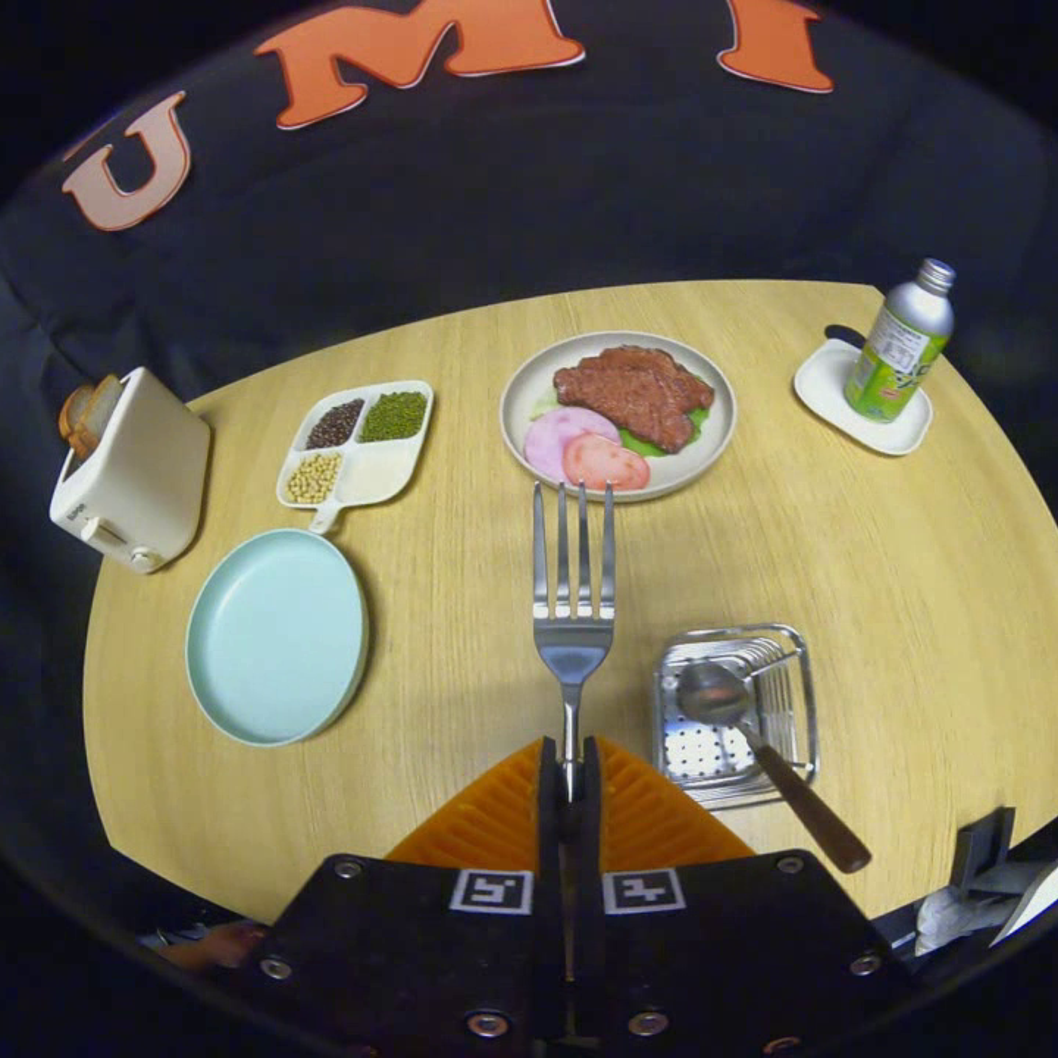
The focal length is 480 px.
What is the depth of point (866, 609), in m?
0.311
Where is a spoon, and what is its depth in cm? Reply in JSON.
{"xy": [711, 692], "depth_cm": 26.2}
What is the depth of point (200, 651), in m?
0.334
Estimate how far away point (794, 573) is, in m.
0.332
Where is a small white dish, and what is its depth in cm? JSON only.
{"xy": [894, 438], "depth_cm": 37.6}
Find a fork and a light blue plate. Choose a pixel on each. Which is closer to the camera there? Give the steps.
Fork: pixel (567, 626), depth: about 15.8 cm
Light blue plate: pixel (281, 614), depth: about 36.1 cm
Depths: 15.8 < 36.1
Closer: fork
